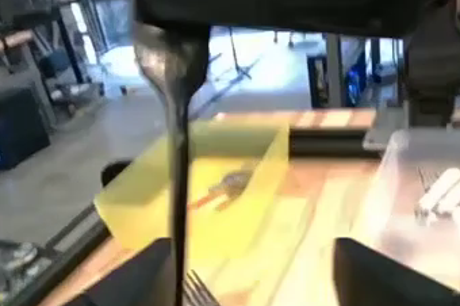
how far in front of the tool tip is the dark fork at (200, 299), along the approach
Roughly is fine. Counting only the direction the gripper points, the dark fork at (200, 299) is ahead of the jaw tips by 26 centimetres.
The gripper must shift which way to line up with the dark fork at (200, 299), left or right? The side of the gripper that the dark fork at (200, 299) is on is the left.
up or down in the cam view to aim at the dark fork at (200, 299) Aiming the end effector at the dark fork at (200, 299) requires, in the camera image, a move down.
